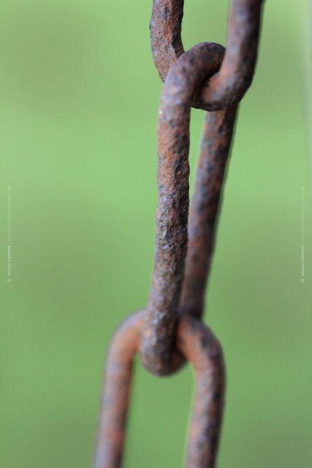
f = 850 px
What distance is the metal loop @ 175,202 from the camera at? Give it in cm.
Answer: 12.7 centimetres
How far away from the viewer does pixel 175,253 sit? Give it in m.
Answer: 0.132 metres
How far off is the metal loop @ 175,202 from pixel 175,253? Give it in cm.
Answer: 0.9 centimetres
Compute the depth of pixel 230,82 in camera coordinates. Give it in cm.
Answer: 12.2 centimetres
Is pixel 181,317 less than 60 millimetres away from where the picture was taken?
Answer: no
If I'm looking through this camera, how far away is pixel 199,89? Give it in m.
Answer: 0.123 metres
